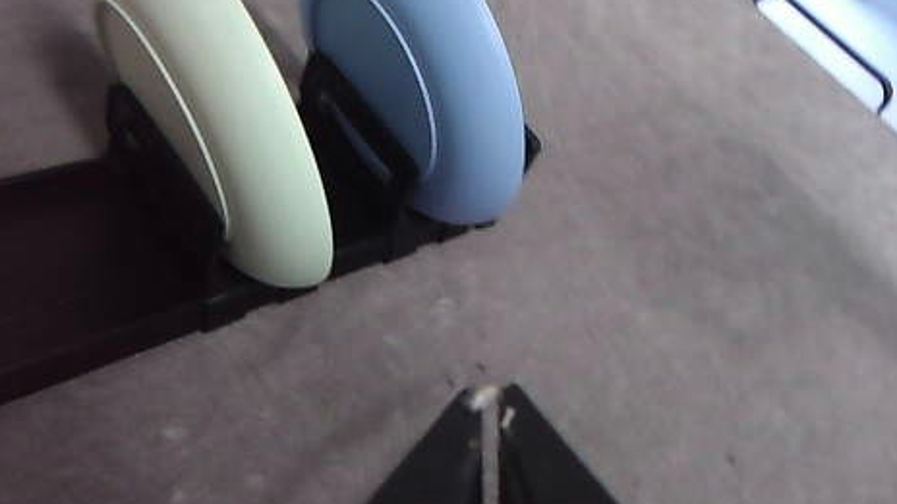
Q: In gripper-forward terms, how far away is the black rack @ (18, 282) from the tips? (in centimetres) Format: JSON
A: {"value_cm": 28}
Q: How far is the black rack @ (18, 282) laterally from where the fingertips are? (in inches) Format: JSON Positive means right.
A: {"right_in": -9}
